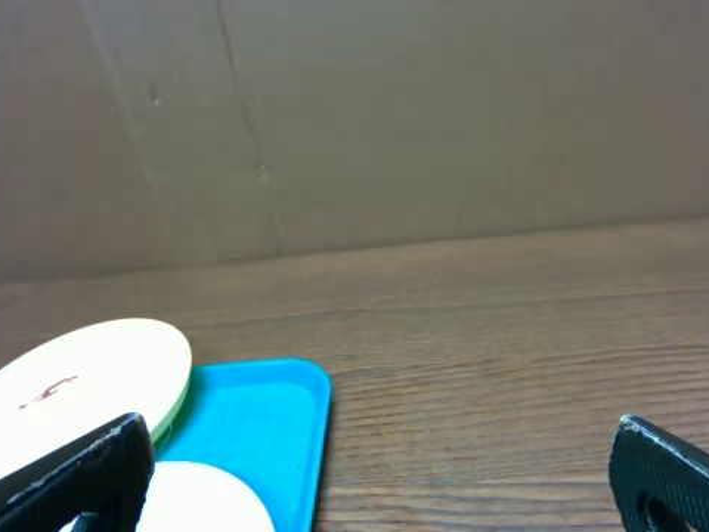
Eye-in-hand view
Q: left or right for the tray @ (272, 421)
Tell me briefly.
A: Pretty sure it's left.
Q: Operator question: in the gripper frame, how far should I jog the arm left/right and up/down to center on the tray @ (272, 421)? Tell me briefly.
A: The gripper should go 81 mm left and 187 mm down.
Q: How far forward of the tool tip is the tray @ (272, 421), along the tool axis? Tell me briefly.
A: Still 207 mm.
